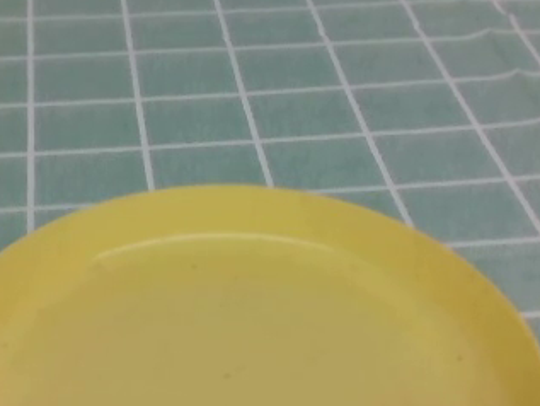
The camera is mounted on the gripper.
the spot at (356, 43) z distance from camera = 49.8 cm
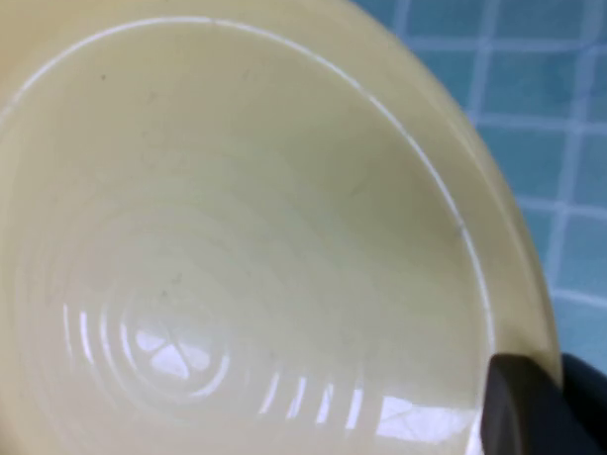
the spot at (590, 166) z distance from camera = 28.5 cm
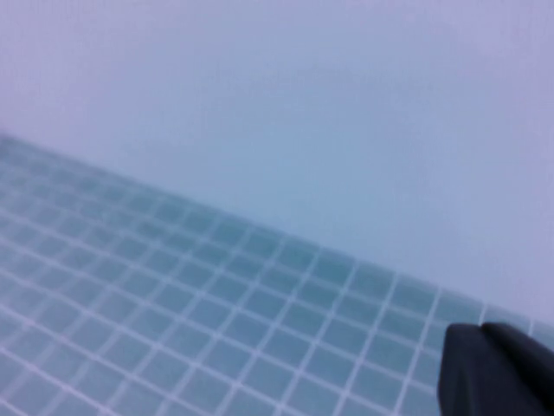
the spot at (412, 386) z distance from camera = 50.0 cm
